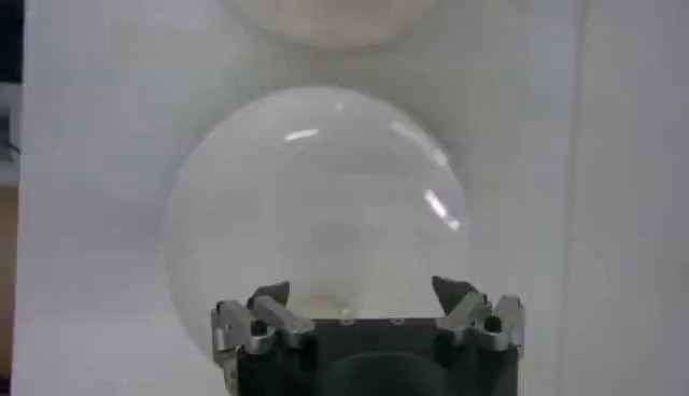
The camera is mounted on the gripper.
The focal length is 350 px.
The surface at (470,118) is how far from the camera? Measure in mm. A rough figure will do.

407mm.

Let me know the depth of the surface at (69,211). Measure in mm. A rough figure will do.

325mm.

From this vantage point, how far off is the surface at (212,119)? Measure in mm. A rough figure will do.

349mm.

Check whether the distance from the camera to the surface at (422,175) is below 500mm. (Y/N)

Y.

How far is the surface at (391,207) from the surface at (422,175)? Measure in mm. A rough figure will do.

48mm.

